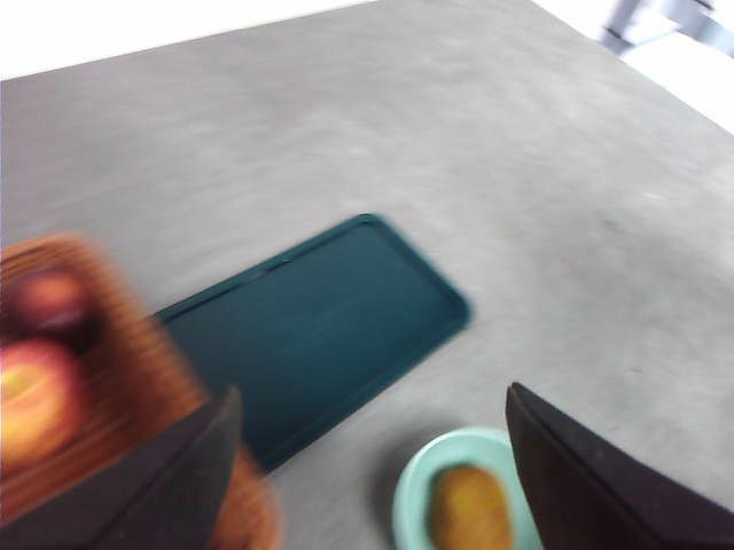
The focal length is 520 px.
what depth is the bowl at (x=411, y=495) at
385 mm
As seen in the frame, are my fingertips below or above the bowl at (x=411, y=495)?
Above
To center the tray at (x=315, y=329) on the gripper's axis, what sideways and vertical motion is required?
Left 54 mm; down 134 mm
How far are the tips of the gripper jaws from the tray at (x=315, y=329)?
341 mm
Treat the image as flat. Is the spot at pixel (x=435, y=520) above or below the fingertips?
Below
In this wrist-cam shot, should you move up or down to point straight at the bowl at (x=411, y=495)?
Down
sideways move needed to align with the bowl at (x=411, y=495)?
Right 25 mm
